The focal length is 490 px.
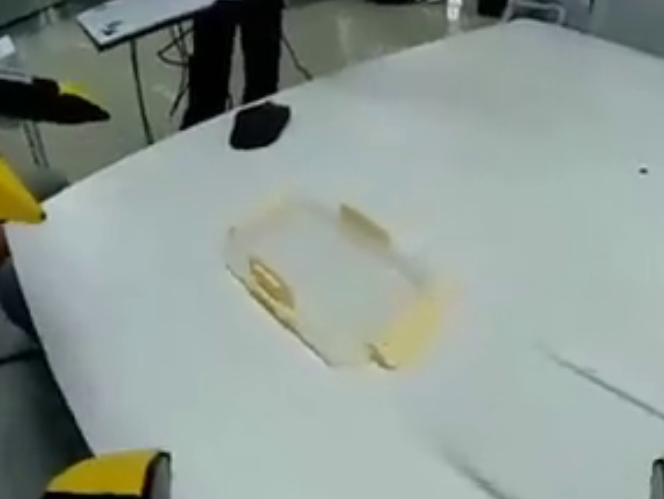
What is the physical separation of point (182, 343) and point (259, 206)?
0.177 m

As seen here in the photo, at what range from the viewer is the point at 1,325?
355 millimetres

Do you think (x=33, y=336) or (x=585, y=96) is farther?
(x=585, y=96)

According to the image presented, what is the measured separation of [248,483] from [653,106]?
0.754 m

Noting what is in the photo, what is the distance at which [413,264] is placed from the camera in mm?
399

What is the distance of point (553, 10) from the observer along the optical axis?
2267mm

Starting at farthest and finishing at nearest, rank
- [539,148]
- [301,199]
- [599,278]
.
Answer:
[539,148] → [301,199] → [599,278]

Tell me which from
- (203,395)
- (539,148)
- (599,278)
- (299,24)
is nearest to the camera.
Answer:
(203,395)

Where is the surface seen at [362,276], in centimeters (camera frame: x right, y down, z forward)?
(2.4, 2.2, 39.3)

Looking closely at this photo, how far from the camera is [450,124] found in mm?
591

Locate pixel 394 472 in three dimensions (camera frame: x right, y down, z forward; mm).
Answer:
(33, 130, 264)

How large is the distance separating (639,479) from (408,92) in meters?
0.593

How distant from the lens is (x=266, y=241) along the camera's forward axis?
0.439 metres

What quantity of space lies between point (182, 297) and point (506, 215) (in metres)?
0.298

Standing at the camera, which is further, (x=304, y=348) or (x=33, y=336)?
(x=33, y=336)

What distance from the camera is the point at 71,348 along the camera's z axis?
0.352m

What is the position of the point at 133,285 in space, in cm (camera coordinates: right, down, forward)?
(-17.4, 3.3, 40.6)

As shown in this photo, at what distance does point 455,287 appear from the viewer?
373mm

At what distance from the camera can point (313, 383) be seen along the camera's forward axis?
1.046 ft

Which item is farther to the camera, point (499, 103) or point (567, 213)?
point (499, 103)

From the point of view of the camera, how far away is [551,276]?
1.220ft

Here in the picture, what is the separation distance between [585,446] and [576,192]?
292 mm

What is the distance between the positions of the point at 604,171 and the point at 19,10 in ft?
18.786
